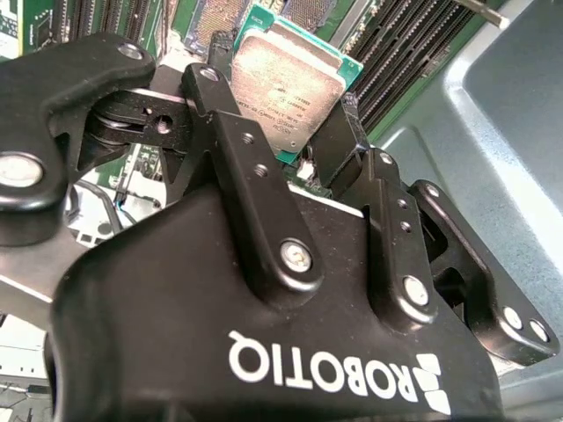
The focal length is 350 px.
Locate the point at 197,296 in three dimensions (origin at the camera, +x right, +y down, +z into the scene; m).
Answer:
(-0.014, 0.015, 0.062)

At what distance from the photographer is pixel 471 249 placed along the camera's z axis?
0.107 metres

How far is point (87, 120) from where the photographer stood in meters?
0.101

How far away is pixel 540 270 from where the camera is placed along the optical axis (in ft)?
0.355

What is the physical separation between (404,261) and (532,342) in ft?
0.135

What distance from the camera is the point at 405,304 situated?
0.073m

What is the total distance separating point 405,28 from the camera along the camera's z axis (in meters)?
0.153

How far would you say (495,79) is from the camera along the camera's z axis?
0.148 metres

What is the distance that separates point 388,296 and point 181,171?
7.1cm

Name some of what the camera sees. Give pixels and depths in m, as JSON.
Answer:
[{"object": "cpu", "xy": [287, 83], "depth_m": 0.140}]

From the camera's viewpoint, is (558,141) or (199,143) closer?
(199,143)

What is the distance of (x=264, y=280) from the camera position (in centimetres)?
6.4

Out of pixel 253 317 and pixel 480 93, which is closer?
pixel 253 317

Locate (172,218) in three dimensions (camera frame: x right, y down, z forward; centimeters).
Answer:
(-2.2, 0.2, 7.2)

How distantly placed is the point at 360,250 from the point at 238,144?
0.134ft

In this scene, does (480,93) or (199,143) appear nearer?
(199,143)

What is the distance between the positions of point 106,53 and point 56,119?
3.0 cm

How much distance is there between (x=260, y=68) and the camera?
135mm
